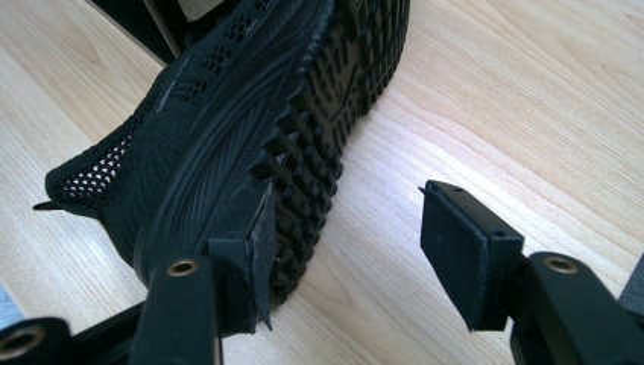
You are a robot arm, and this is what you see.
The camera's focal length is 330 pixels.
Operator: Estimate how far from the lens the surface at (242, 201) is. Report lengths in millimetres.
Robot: 84
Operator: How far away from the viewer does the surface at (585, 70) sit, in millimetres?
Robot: 224
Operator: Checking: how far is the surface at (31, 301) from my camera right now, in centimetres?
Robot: 17.2
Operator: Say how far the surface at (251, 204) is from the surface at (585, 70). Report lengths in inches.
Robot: 10.1
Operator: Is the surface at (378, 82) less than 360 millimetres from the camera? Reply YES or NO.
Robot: YES
